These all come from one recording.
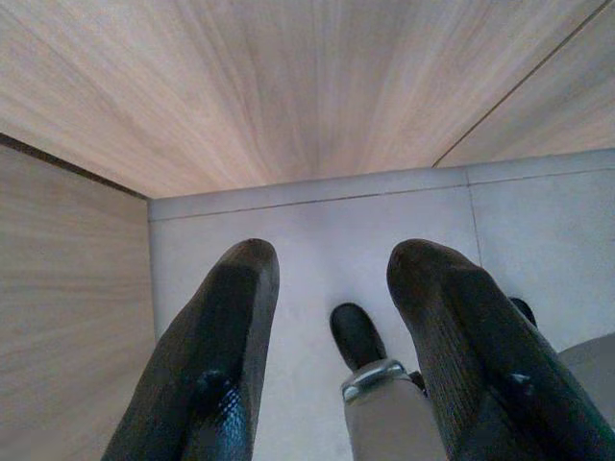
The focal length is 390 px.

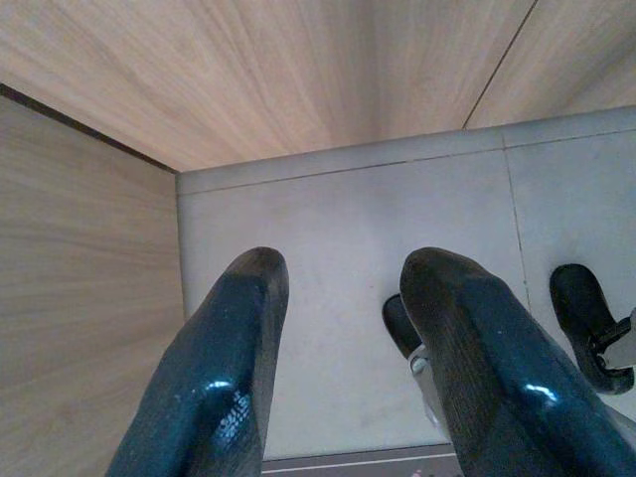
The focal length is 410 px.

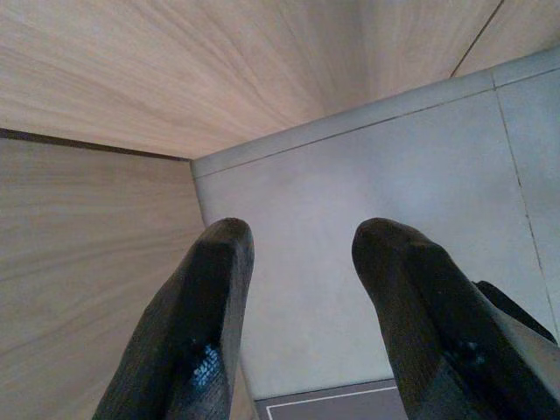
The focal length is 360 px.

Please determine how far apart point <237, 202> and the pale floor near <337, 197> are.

20.2 centimetres

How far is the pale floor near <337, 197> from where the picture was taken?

67.5 centimetres

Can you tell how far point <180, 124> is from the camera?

46.7 centimetres

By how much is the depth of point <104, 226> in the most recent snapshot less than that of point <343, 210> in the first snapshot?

23.3 centimetres

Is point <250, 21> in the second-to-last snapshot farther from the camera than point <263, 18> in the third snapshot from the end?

yes

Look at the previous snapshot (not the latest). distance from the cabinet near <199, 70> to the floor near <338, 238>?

37.8 centimetres

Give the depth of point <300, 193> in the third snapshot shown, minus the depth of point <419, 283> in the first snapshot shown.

60.9 centimetres

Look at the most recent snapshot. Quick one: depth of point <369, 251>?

9.2 centimetres

